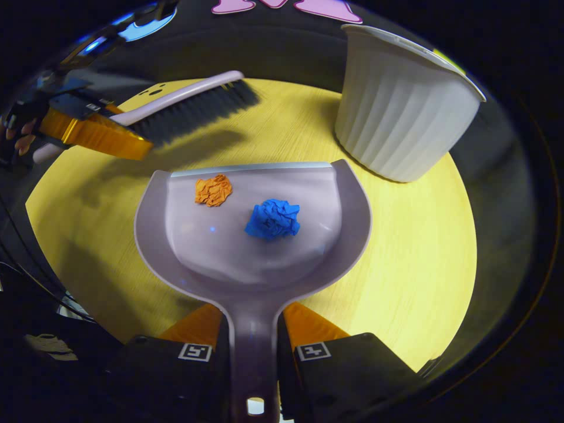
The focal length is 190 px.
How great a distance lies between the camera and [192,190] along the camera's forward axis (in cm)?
18.7

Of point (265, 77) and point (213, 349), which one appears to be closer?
point (213, 349)

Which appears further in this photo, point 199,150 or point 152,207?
point 199,150

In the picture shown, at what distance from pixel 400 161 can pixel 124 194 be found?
1.215 feet

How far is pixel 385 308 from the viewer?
148 mm

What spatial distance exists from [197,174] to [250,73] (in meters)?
0.45

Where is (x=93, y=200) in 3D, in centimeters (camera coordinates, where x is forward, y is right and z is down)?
(18.4, -29.6, -2.5)

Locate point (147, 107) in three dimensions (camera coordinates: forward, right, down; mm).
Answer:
(100, -102, -99)

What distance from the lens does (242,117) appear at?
11.05 inches

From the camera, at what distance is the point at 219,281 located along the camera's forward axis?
14.8 centimetres

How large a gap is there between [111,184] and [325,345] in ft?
1.11

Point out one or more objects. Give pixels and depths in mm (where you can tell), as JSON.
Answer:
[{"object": "orange paper wad", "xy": [213, 190], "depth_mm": 182}, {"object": "broom", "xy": [189, 108]}, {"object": "white ribbed bin", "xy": [398, 105]}, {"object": "yellow table", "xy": [401, 282], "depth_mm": 161}, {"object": "blue paper wad", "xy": [273, 219], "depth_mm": 170}, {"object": "dustpan", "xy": [217, 255], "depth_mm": 162}]

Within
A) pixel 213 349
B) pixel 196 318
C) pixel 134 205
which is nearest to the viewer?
pixel 213 349

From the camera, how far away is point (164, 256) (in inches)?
5.50

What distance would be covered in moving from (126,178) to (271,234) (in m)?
0.24

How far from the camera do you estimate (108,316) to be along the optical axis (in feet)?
0.37

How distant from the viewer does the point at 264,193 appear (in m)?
0.19

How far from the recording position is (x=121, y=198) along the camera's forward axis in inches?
7.48
